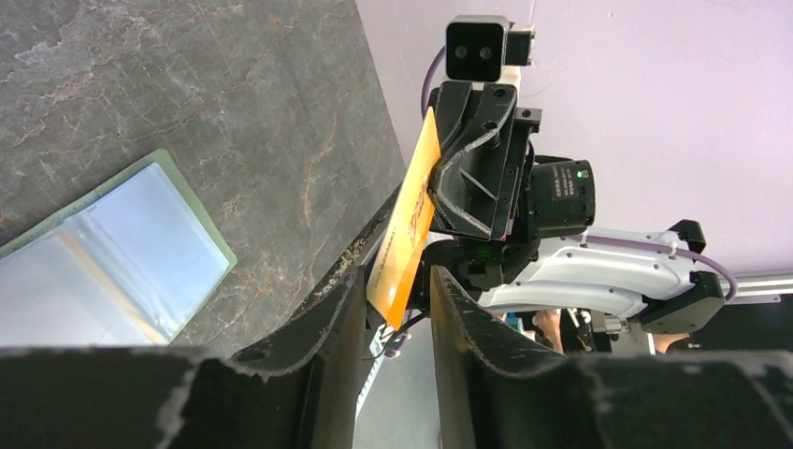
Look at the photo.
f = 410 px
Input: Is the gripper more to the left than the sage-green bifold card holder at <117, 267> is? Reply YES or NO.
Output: NO
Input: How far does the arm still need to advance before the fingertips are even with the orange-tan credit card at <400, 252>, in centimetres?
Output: 1.5 centimetres
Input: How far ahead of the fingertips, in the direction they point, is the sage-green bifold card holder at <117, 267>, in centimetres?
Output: 5.2 centimetres
